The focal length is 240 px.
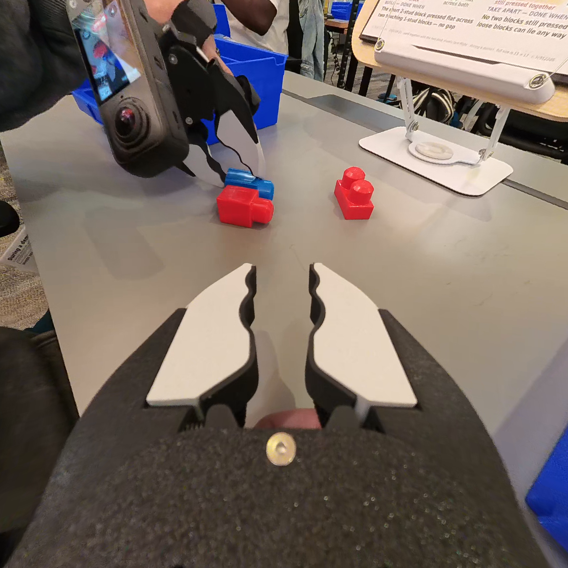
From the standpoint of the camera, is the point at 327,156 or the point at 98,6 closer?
the point at 98,6

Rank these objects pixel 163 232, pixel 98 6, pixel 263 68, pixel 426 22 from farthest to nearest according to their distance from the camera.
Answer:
pixel 263 68 > pixel 426 22 > pixel 163 232 > pixel 98 6

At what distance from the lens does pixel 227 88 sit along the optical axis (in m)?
0.193

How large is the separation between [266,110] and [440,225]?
367 millimetres

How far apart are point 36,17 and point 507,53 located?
43.4 cm

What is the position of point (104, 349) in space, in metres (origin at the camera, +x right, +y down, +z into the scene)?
(-0.135, 0.049, 0.179)

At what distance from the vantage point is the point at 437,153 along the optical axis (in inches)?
16.00

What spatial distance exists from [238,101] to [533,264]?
346 millimetres

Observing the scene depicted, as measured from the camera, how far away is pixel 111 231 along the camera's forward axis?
0.855 feet

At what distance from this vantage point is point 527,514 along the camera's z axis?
133 millimetres

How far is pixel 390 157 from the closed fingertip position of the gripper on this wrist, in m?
0.380

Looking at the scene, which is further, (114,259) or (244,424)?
(114,259)

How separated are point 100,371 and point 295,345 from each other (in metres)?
0.142

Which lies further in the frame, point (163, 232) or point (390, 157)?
point (390, 157)

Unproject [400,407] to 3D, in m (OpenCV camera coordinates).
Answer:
(0.030, 0.032, 0.061)

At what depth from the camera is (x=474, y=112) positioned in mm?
1847

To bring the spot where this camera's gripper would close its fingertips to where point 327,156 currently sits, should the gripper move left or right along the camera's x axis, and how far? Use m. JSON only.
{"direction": "right", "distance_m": 0.075}

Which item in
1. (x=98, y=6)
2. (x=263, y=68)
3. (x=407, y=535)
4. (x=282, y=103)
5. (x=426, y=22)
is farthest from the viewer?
(x=282, y=103)

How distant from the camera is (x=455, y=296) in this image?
0.750 feet

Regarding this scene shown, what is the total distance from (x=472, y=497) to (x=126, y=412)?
0.077 meters

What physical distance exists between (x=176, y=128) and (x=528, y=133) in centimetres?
194.4

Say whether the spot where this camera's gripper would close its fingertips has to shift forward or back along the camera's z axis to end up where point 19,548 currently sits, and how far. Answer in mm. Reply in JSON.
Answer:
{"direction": "back", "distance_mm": 103}

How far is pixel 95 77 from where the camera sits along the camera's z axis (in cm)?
13.9

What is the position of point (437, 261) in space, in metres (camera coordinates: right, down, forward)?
(0.167, -0.025, 0.258)

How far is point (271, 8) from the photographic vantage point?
35.11 inches

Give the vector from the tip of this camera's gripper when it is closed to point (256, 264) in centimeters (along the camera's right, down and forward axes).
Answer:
(-2.7, -1.0, 9.8)

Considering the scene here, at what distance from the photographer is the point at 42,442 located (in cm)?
17.6
